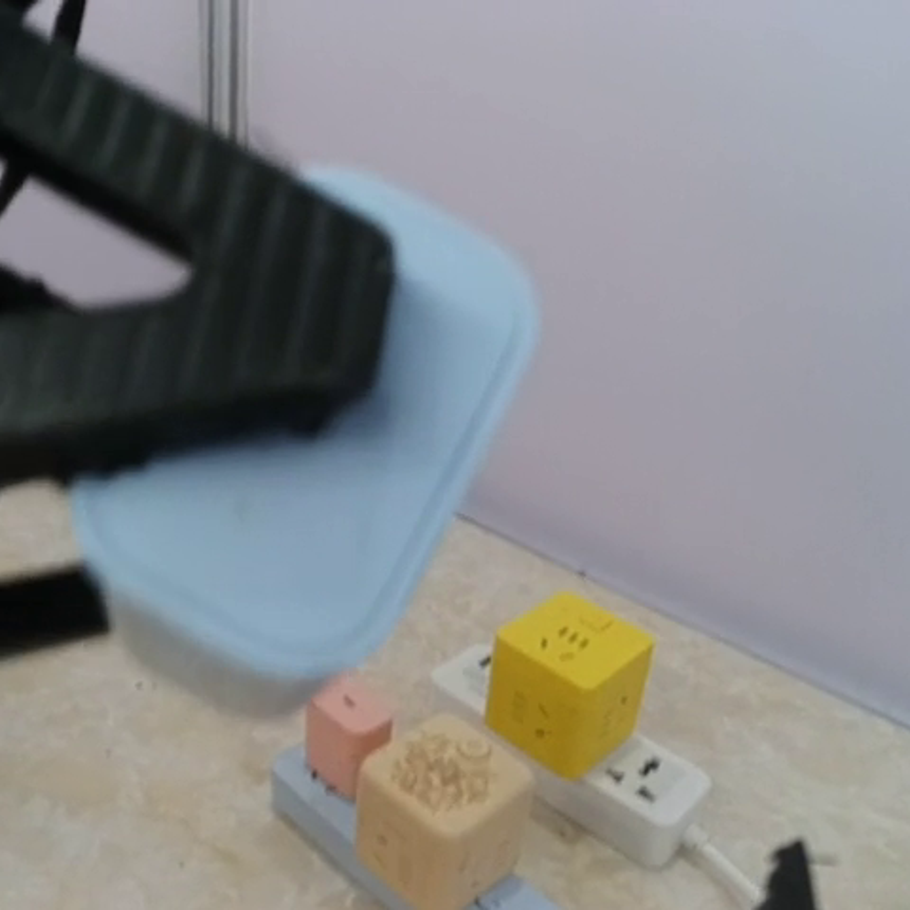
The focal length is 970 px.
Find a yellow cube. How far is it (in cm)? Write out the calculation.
Location: (569, 662)
Opposite edges: (525, 752), (604, 611)
Span in pixels = √((604 − 525)² + (752 − 611)²) = 162 px
Actual span ≈ 8.0 cm
Distance from the camera = focal length × actual span ÷ span in pixels = 970 × 8.0 ÷ 162 = 47.9 cm
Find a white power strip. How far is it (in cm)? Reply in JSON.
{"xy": [641, 797], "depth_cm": 44.5}
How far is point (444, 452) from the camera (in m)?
0.072
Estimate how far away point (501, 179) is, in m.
0.672
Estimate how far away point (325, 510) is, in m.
0.069
